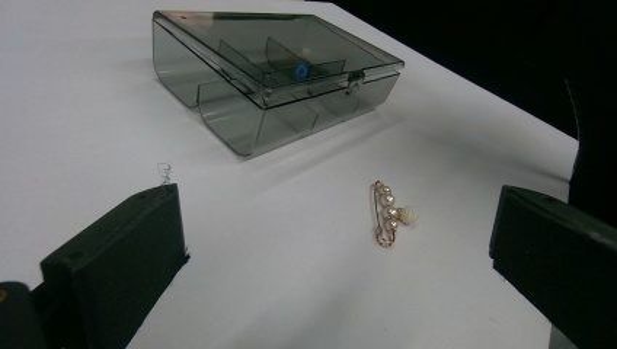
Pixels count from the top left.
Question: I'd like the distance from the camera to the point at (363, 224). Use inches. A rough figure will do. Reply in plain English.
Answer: The distance between the lens and the point at (363, 224) is 8 inches.

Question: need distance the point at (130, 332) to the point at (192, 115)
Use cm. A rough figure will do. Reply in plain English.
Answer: As the crow flies, the point at (130, 332) to the point at (192, 115) is 19 centimetres.

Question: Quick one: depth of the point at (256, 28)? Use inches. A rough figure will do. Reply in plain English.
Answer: The range from the camera to the point at (256, 28) is 11 inches.

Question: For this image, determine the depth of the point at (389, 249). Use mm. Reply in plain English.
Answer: The depth of the point at (389, 249) is 198 millimetres.

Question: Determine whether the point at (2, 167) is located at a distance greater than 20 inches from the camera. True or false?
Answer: False

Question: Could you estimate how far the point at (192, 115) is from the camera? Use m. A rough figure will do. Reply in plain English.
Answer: From the lens, the point at (192, 115) is about 0.23 metres away.

